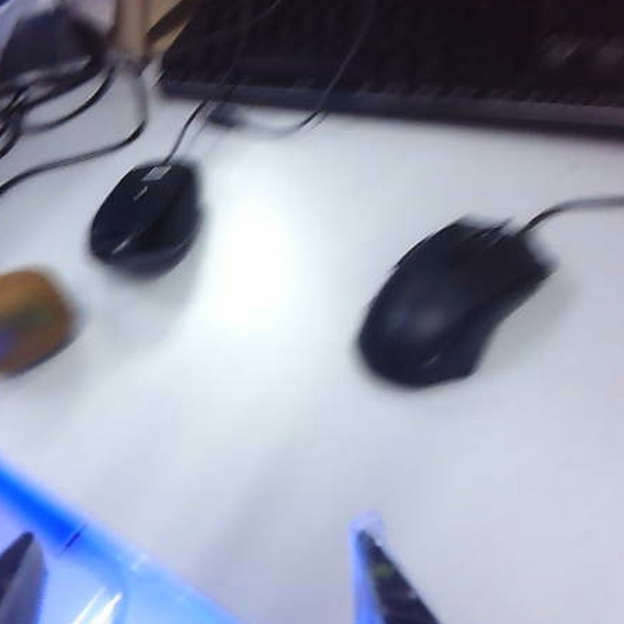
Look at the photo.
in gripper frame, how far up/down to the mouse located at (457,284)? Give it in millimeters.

Down: 84 mm.

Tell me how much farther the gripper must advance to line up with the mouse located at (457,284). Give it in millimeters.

~221 mm.

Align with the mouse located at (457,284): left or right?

Right.

